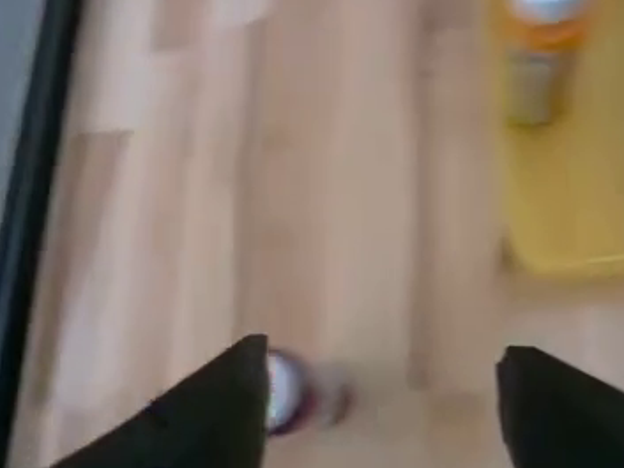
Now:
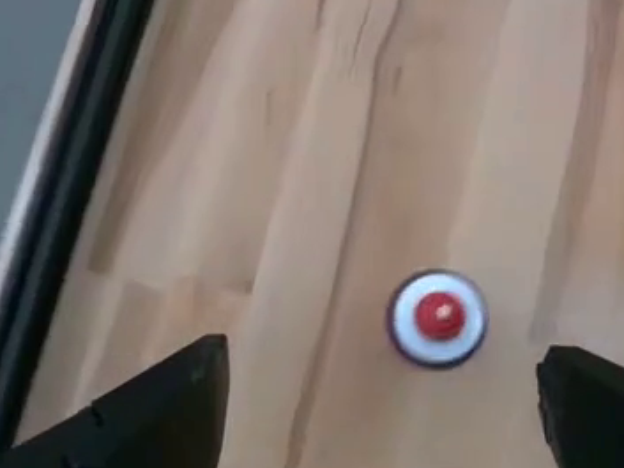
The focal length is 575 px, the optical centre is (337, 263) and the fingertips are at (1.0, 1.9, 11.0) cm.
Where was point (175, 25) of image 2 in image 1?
[75, 183]
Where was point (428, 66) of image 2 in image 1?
[279, 169]
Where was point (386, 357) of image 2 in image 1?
[286, 428]
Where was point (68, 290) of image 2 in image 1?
[18, 422]
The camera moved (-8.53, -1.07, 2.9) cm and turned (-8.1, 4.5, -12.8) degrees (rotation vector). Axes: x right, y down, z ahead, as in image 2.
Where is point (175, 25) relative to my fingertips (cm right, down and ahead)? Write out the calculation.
Same point in image 1: (75, 183)
Lens distortion: small
Without the rotation = (75, 183) rotated by (8.1, -4.5, 12.8) degrees = (43, 27)
Shift in x = 43 - 175 = -132 px
Pixels from centre = 43 - 337 = -294 px
Depth = (focal length * move right - pixels from centre * move ahead) / shift = (575 * (-8.53) - (-294) * 2.9) / (-132) = (-4904.75 - (-852.6)) / (-132) = -4052.15 / (-132) = 30.7 cm
Right of the camera = (x - centre x) * depth / focal length = (175 - 337) * 30.7 / 575 = -8.6 cm
Down from the camera = (y - centre y) * depth / focal length = (25 - 263) * 30.7 / 575 = -12.7 cm
From the fingertips = (right, down, depth) - fingertips = (-8.6, -12.7, 30.7) - (1.0, 1.9, 11.0) = (-9.6, -14.6, 19.7) cm
Between the fingers? no
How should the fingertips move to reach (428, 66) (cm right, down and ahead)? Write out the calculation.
Same point in image 1: (279, 169)
Lens distortion: small
Without the rotation = (279, 169) rotated by (8.1, -4.5, 12.8) degrees = (263, 66)
Shift in x = 263 - 428 = -165 px
Pixels from centre = 263 - 337 = -74 px
Depth = (focal length * move right - pixels from centre * move ahead) / shift = (575 * (-8.53) - (-74) * 2.9) / (-165) = (-4904.75 - (-214.6)) / (-165) = -4690.15 / (-165) = 28.4 cm
Right of the camera = (x - centre x) * depth / focal length = (428 - 337) * 28.4 / 575 = 4.5 cm
Down from the camera = (y - centre y) * depth / focal length = (66 - 263) * 28.4 / 575 = -9.7 cm
From the fingertips = (right, down, depth) - fingertips = (4.5, -9.7, 28.4) - (1.0, 1.9, 11.0) = (3.5, -11.6, 17.4) cm
Between the fingers? no
